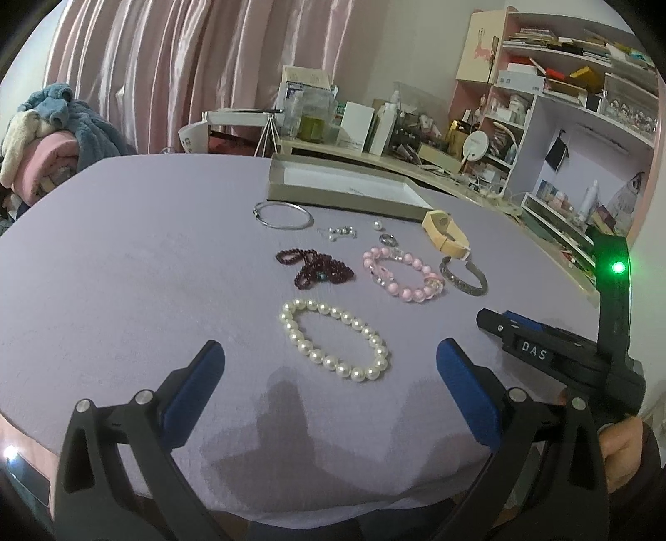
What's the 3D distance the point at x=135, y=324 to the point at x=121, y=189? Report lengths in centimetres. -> 29.7cm
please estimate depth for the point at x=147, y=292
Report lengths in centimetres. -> 16.3cm
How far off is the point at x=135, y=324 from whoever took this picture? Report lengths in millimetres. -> 138mm
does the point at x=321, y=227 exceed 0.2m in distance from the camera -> Yes
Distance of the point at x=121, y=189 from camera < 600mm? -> Yes
